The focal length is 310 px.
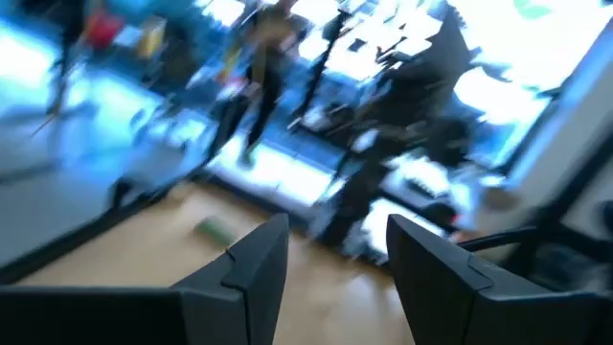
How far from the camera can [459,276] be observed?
0.06 meters

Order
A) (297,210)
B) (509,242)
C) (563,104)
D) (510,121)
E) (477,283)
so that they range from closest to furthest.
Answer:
(477,283)
(509,242)
(297,210)
(563,104)
(510,121)

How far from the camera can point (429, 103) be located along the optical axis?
0.44m

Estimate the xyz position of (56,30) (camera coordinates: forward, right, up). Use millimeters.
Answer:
(1980, -1639, 939)

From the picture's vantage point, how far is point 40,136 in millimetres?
2298

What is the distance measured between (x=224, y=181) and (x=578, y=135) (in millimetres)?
3319

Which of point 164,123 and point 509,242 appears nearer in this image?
point 509,242

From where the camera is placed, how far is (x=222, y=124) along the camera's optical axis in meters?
2.37

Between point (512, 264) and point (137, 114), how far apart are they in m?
3.56

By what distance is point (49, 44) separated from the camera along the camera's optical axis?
124.76 inches

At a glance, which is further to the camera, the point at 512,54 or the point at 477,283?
the point at 512,54

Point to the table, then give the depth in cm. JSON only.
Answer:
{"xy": [144, 239], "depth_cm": 53.0}

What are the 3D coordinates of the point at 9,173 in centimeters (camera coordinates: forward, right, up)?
(182.7, -179.1, 0.9)

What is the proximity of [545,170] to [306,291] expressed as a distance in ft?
10.80

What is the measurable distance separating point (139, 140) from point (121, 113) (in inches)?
25.86

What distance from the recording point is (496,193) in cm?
316.1

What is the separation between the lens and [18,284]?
0.37m

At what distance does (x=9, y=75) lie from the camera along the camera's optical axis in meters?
2.90
